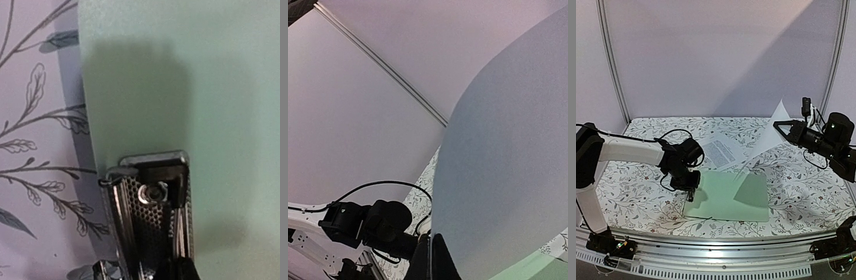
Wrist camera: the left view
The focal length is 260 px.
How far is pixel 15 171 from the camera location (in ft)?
0.310

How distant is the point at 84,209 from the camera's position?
9.9cm

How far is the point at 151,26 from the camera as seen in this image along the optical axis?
0.076m

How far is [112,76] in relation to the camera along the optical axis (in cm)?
8.1

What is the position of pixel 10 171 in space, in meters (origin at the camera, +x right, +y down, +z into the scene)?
(-0.051, 0.012, 0.094)

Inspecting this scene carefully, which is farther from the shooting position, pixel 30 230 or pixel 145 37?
pixel 30 230

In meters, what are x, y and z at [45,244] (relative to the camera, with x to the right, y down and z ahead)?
(-0.042, 0.045, 0.103)

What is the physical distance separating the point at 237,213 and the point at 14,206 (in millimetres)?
90

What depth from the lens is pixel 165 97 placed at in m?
0.082

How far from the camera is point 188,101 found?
8.2cm

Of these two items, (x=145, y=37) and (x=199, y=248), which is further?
(x=199, y=248)

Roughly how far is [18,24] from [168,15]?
0.054 metres

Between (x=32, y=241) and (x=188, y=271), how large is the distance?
6.7 cm

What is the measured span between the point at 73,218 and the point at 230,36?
0.089 metres

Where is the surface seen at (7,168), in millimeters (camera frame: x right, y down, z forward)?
(-52, 11, 94)

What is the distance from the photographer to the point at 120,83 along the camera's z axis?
0.082 meters

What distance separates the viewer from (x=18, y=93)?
0.287 ft

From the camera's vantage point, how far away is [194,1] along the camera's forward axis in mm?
74

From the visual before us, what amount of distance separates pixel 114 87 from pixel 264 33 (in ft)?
0.180

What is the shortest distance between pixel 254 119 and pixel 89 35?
2.46 inches
